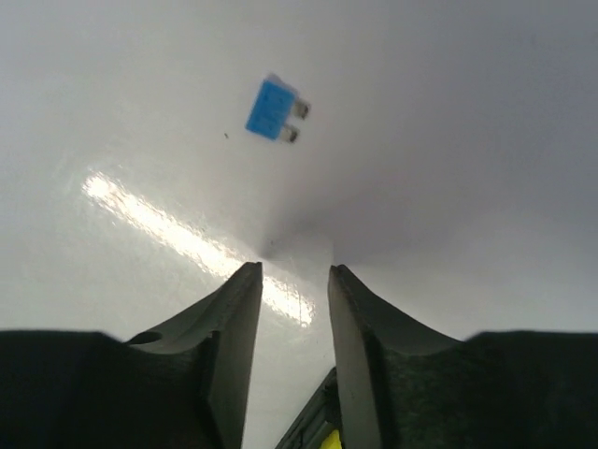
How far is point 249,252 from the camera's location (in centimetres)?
15.8

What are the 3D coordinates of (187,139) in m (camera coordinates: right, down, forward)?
(-0.044, -0.033, 0.141)

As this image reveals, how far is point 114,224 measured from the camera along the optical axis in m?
0.16

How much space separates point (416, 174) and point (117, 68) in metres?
0.12

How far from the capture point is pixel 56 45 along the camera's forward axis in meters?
0.13

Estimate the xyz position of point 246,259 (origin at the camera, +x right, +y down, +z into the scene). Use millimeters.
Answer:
(-24, 14, 160)

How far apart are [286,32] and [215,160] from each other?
53 millimetres

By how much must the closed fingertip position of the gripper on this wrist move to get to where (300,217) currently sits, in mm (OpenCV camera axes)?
(5, -22, 2)

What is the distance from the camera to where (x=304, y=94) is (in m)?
0.13

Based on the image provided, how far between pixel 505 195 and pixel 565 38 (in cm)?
5.6

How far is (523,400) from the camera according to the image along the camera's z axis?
3.0 cm

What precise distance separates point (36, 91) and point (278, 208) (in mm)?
102

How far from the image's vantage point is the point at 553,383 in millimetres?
31

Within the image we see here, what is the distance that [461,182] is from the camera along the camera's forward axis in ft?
0.47

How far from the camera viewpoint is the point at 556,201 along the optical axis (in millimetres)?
142

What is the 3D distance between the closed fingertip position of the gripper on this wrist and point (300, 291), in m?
0.02

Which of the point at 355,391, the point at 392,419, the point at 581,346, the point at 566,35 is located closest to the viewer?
the point at 581,346

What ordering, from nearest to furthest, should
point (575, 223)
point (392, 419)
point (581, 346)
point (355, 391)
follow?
point (581, 346)
point (392, 419)
point (355, 391)
point (575, 223)

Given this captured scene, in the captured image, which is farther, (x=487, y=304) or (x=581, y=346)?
(x=487, y=304)

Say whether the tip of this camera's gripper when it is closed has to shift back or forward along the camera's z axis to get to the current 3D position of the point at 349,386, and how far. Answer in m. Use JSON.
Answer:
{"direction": "back", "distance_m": 0.051}

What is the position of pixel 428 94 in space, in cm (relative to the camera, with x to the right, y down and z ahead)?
(4.5, -4.7, 13.0)

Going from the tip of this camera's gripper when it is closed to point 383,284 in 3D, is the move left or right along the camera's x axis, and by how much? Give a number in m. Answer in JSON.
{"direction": "right", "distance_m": 0.041}

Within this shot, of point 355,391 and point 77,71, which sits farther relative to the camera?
point 77,71

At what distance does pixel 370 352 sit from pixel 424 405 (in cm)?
2.0

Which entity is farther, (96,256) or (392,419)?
(96,256)

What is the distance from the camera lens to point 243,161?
0.14 metres

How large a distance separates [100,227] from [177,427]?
0.407ft
